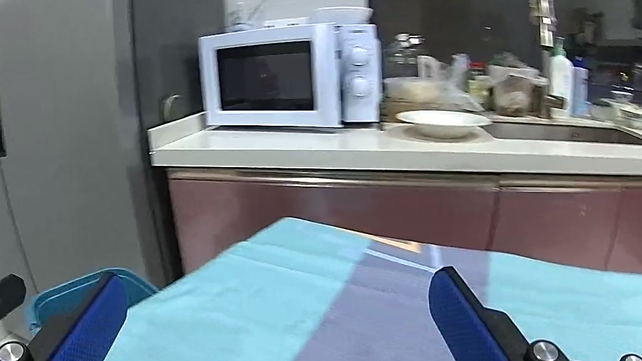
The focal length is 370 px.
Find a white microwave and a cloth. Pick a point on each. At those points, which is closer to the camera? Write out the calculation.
White microwave: at (288, 75), depth ≈ 86.3 cm
Cloth: at (302, 344), depth ≈ 31.9 cm
Compare the depths: 31.9 < 86.3
Answer: cloth
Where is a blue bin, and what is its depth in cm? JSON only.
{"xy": [62, 298], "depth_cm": 53.4}
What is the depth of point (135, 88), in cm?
83.5
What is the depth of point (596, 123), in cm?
91.1
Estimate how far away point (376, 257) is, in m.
0.458
